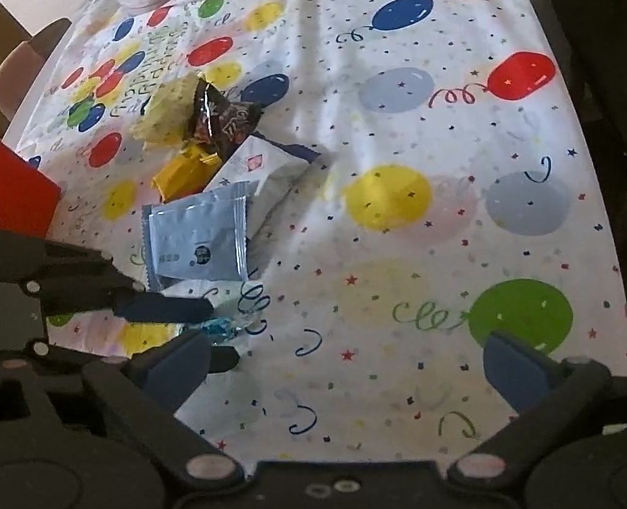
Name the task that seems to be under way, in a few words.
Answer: Picking up small wrapped items
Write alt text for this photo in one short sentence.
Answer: Black gripper jaws above a festive tablecloth with a cluster of colorful wrapped packets.
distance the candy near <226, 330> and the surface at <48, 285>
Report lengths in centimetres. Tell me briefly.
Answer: 10.1 cm or so.
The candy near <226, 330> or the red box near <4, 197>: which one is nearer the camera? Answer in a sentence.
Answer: The candy is closest.
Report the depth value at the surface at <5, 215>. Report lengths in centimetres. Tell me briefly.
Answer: About 35.5 cm.
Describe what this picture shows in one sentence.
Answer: A dark gripper reaches over a table covered with a balloon-patterned cloth, where a small pile of wrapped packets lies on the left near the edge of something red.
